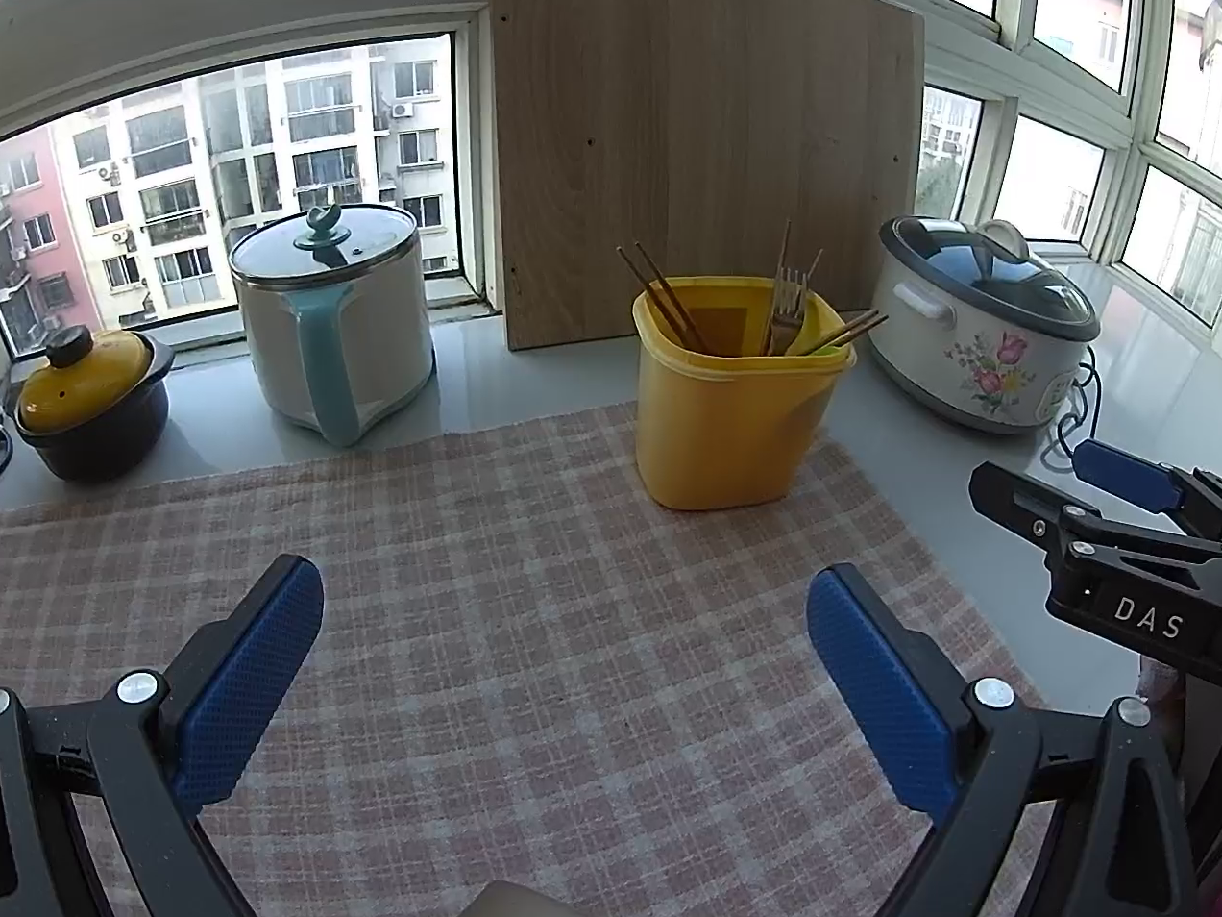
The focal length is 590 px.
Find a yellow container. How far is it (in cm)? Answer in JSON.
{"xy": [725, 429], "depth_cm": 37.1}
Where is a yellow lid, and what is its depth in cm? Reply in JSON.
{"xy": [95, 368], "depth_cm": 40.0}
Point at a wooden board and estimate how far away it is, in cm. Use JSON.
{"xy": [682, 104], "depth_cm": 53.2}
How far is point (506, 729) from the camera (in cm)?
29.3
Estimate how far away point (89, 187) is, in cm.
48.2
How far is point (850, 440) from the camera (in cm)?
50.1
